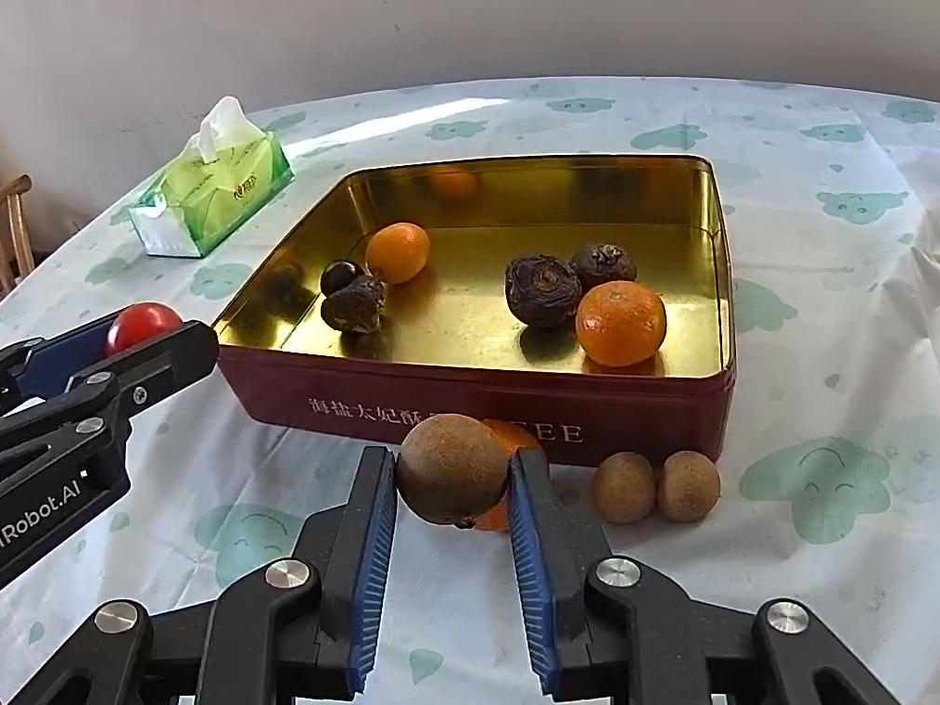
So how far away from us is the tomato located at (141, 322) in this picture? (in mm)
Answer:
Depth: 164 mm.
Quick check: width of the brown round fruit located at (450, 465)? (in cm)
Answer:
That'd be about 2.2 cm.
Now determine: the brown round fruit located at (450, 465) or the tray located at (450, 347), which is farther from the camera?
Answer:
The tray is further.
